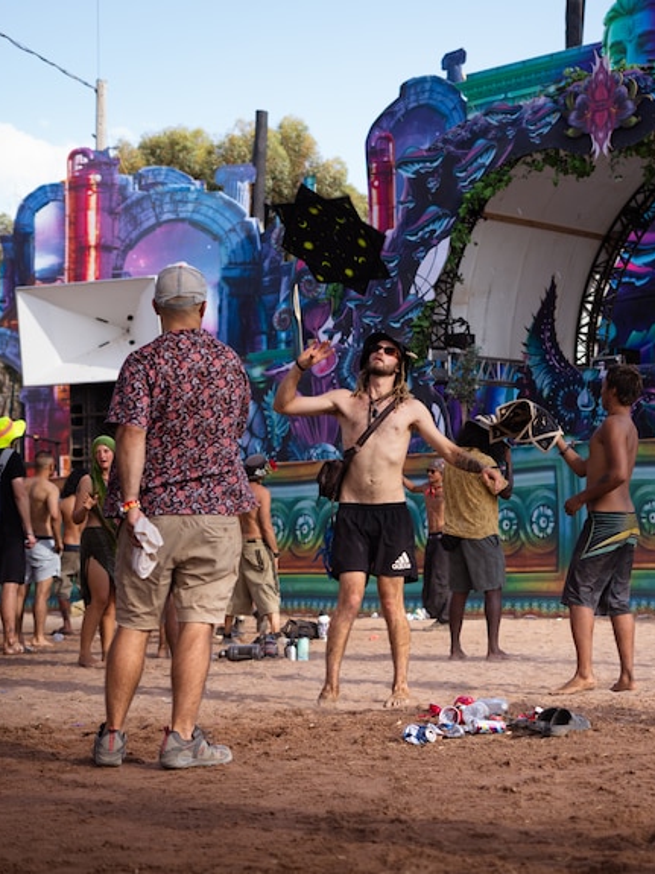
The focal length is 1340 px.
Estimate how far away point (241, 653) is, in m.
10.648
